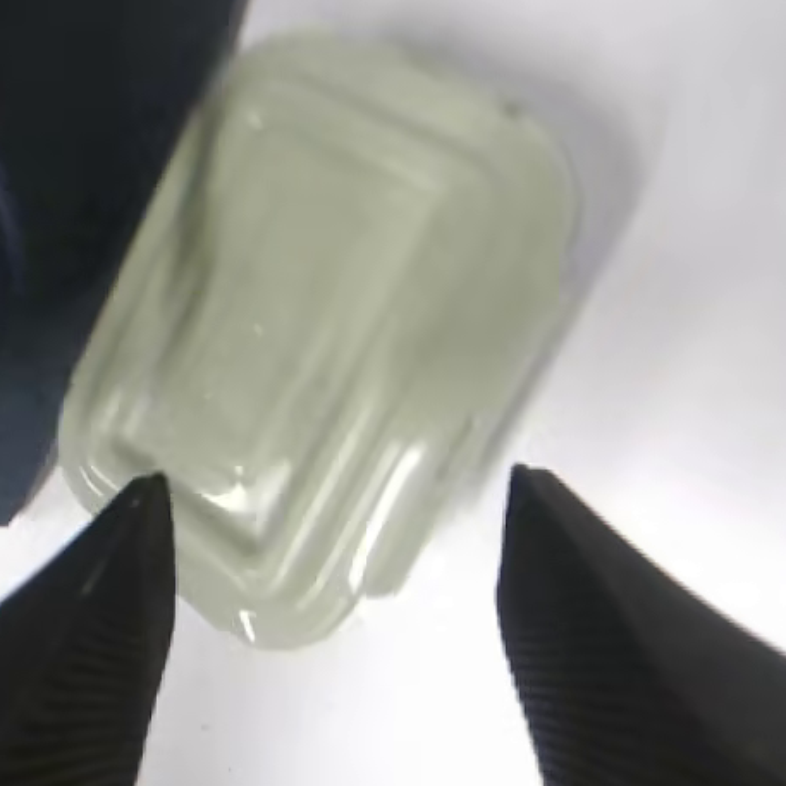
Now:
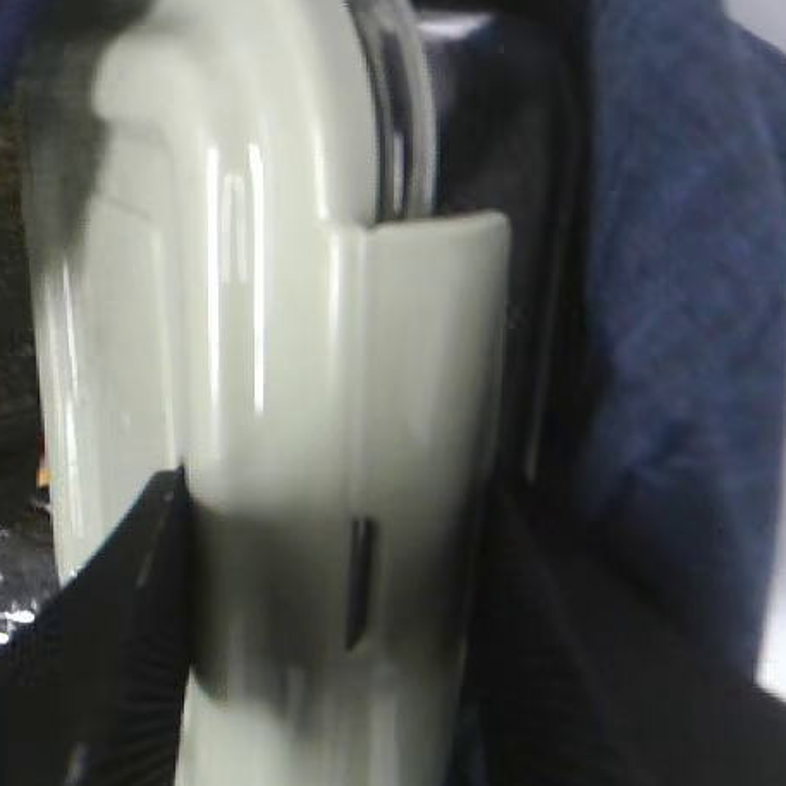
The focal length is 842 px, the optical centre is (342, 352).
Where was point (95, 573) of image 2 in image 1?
on the gripper
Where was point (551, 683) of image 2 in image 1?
on the gripper
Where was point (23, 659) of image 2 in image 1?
on the gripper
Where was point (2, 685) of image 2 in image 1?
on the gripper
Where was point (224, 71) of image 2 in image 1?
out of view
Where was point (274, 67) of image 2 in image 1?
out of view
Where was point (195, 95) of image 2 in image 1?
out of view
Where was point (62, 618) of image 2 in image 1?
on the gripper
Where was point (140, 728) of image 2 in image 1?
on the gripper
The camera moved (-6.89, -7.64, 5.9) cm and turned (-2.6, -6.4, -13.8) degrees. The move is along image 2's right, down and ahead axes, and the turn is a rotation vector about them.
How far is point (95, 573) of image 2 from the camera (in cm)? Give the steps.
In image 1: it moves with the camera, so can't triangulate
Depth by eye ~ 8.8 cm
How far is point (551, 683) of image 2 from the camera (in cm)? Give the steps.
In image 1: it moves with the camera, so can't triangulate
Depth by eye ~ 7.7 cm
